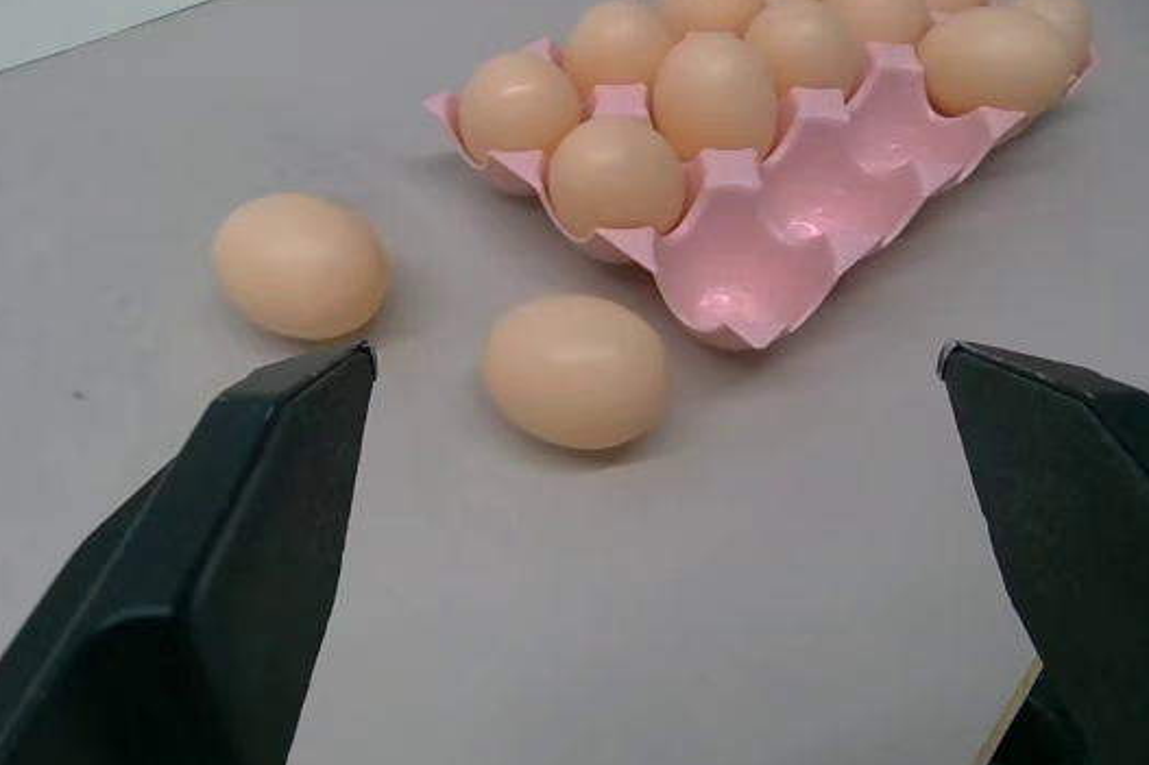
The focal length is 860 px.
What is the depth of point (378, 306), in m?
0.234
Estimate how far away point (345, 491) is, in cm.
9.1
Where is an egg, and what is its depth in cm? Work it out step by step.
Location: (574, 373)
Edges: (482, 372), (668, 372)
Span in pixels = 668 - 482 = 186 px
Actual span ~ 4.4 cm
Distance = focal length * actual span / span in pixels = 860 * 4.4 / 186 = 20.3 cm
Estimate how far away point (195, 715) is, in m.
0.062
